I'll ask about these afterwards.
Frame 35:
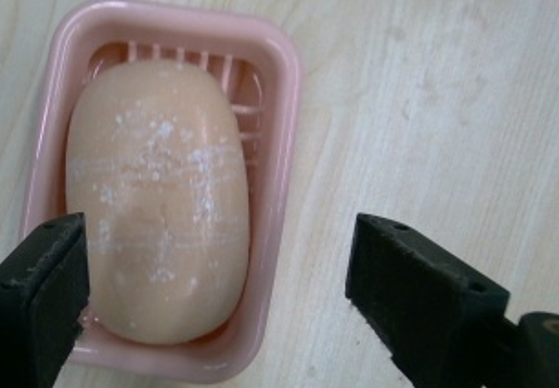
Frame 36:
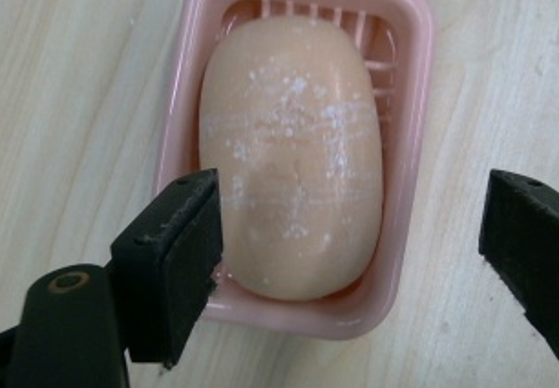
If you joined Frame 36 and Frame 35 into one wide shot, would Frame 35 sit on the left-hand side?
no
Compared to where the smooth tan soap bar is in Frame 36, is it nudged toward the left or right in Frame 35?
left
